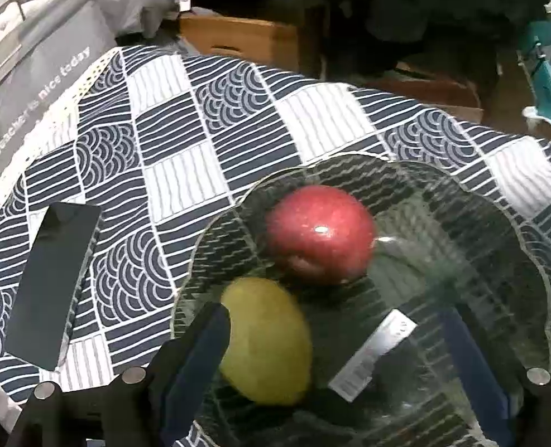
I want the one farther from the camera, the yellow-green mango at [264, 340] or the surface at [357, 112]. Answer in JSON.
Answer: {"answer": "surface at [357, 112]"}
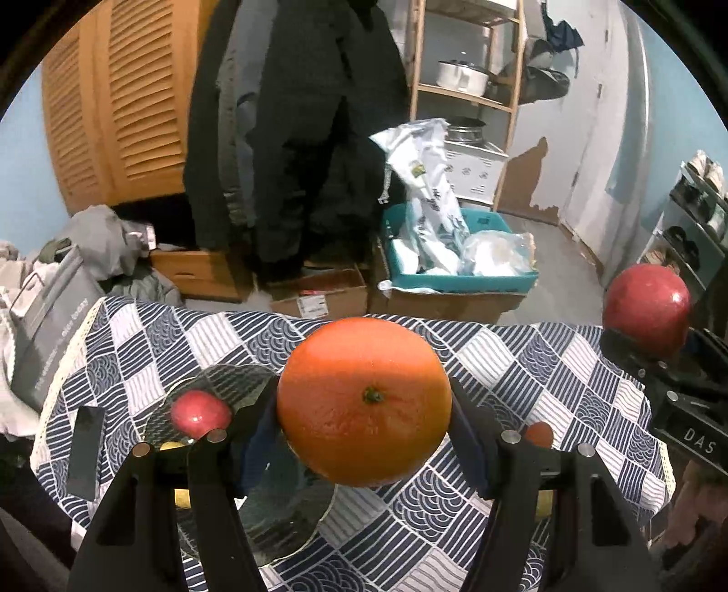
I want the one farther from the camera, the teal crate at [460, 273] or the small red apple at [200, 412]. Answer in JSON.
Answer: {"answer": "teal crate"}
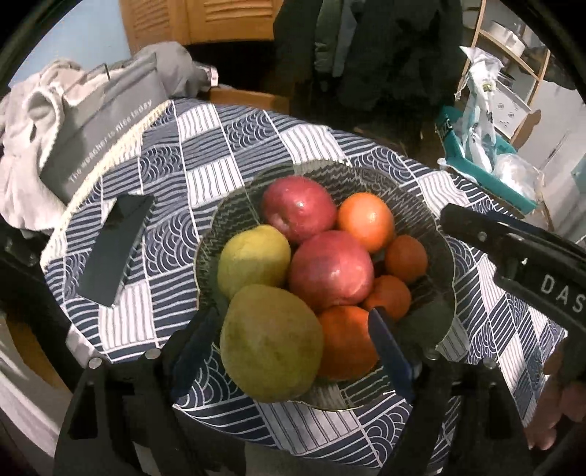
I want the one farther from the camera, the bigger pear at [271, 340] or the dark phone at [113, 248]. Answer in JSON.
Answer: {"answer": "dark phone"}
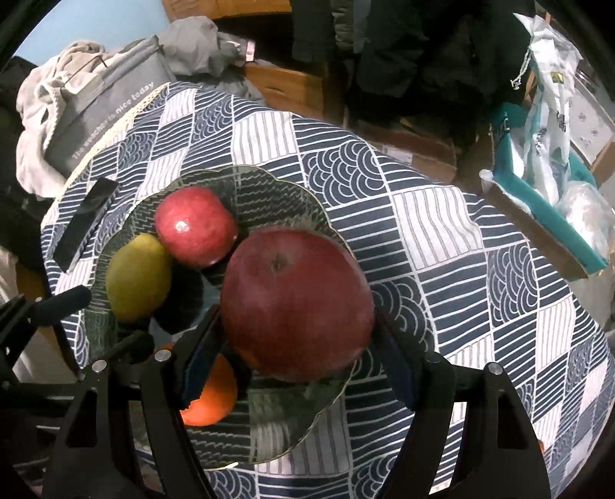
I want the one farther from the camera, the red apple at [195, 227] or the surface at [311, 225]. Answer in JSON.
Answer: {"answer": "surface at [311, 225]"}
